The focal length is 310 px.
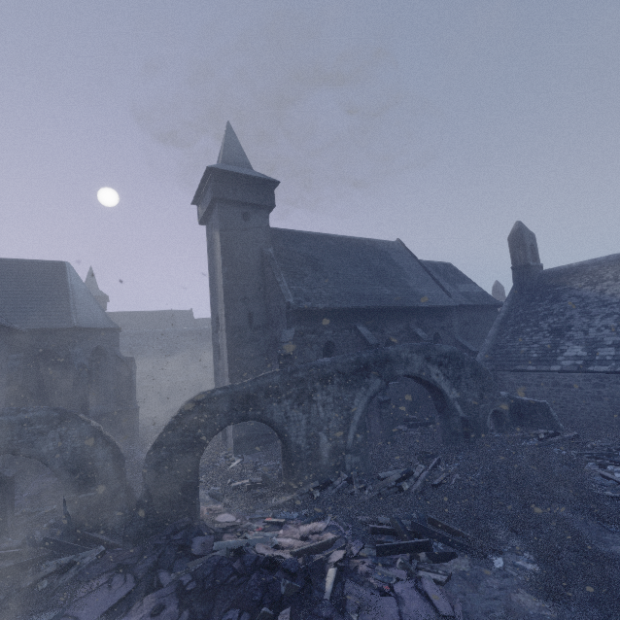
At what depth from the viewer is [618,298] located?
657 inches

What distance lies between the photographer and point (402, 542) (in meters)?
7.31

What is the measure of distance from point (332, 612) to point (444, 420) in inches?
403

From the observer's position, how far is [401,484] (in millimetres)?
9837

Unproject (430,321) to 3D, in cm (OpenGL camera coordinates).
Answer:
(810, -74, -2081)

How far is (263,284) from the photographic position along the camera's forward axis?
1794 cm

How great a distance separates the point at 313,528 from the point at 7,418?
29.6 feet

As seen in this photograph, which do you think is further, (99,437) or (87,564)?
(99,437)

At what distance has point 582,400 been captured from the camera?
50.5ft

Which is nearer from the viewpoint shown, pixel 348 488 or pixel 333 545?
pixel 333 545

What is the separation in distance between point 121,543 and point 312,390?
22.8 ft

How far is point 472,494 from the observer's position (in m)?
9.03

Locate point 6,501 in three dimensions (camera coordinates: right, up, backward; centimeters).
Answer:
(-917, -579, -939)

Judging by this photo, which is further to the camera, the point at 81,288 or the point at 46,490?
the point at 81,288

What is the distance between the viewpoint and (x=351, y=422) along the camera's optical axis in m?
11.8

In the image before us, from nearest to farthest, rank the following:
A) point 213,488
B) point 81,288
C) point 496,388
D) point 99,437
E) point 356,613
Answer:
point 356,613, point 99,437, point 213,488, point 496,388, point 81,288

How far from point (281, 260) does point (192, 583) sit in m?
14.6

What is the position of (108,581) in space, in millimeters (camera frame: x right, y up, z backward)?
(-4574, -6160, -7057)

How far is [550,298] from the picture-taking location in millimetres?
19921

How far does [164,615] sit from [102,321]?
18273 millimetres

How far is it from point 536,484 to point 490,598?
4755 millimetres

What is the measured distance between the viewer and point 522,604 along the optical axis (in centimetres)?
577

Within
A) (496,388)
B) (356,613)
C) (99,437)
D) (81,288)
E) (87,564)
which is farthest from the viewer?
(81,288)
